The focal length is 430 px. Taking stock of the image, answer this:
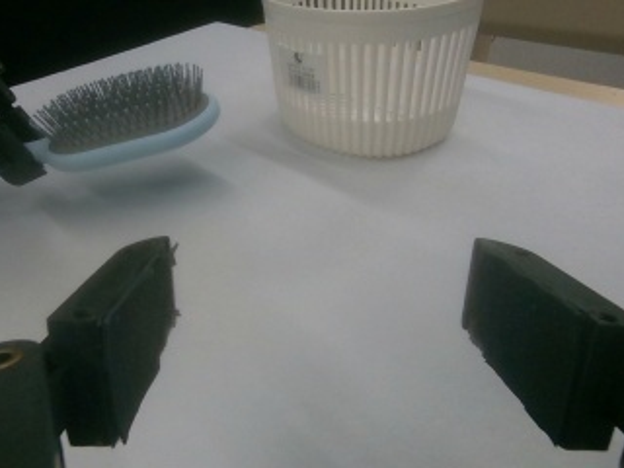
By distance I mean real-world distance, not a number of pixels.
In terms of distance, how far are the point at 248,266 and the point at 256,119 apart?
18.2cm

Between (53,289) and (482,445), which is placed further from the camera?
(53,289)

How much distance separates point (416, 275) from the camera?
0.228 meters

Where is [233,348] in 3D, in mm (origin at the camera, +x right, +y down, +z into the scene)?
(-37, 53, 194)

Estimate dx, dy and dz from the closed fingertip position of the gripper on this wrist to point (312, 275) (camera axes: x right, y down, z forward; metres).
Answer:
(0.000, 0.016, 0.116)

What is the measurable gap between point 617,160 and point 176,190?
1.005 feet

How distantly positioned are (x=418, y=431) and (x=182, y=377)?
0.100 meters

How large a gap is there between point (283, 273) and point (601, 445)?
0.169m

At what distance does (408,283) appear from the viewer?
224 millimetres

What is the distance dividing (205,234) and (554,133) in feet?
0.906

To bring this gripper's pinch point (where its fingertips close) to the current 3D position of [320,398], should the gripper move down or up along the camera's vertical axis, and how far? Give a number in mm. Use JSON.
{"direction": "down", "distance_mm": 62}

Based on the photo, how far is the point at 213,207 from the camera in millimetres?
276

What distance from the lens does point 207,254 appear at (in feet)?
0.798

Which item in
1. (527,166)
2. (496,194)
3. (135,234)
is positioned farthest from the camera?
(527,166)

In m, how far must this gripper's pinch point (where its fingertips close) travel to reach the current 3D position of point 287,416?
0.089

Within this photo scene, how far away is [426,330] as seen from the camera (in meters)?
0.202

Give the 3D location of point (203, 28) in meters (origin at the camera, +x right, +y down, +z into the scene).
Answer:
(-0.155, -0.294, 0.593)

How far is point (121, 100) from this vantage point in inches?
10.93

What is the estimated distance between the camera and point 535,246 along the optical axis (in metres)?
0.244

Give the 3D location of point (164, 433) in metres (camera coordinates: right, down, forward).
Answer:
(-0.059, 0.080, 0.164)

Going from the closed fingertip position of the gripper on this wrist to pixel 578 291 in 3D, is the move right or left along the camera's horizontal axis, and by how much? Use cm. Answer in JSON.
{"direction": "right", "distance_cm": 4.5}

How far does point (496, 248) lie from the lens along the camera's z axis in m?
0.092

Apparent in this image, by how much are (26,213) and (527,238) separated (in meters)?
0.318

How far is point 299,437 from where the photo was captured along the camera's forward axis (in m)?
0.164

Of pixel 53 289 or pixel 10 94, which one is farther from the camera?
pixel 10 94

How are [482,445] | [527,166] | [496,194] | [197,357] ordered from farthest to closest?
[527,166]
[496,194]
[197,357]
[482,445]

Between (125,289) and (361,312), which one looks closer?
(125,289)
